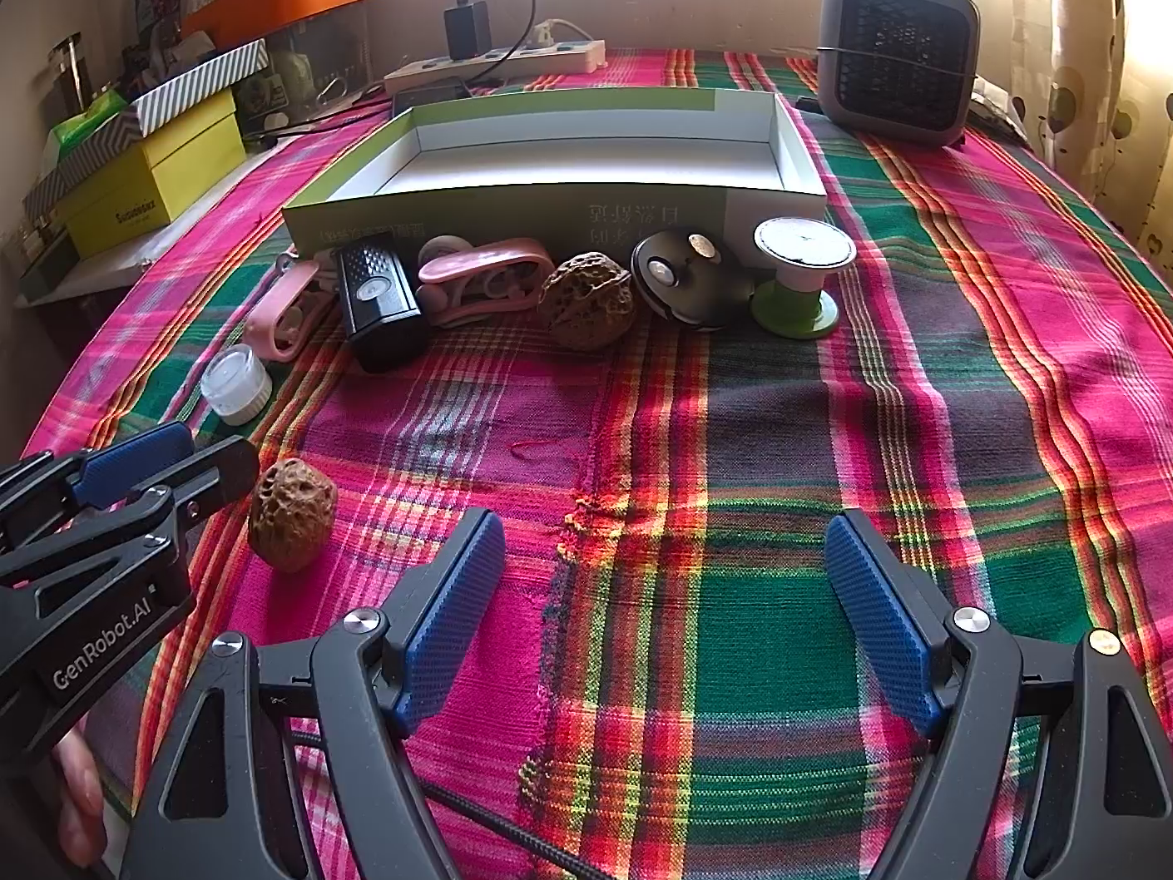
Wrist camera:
<question>Guess how far the spool seen at <801, 274> is from the lens.</question>
<answer>16 cm</answer>
<question>Guess how far the shallow box seen at <515, 213> is from the lens.</question>
<answer>18 cm</answer>
<question>Guess how far the walnut seen at <586, 300> is from the lens.</question>
<answer>15 cm</answer>
<question>Guess how far the plaid tablecloth seen at <955, 342> is from the lens.</question>
<answer>17 cm</answer>
<question>What is the Euclidean distance between the walnut seen at <586, 300> and the shallow box seen at <515, 213>?</question>
<answer>6 cm</answer>
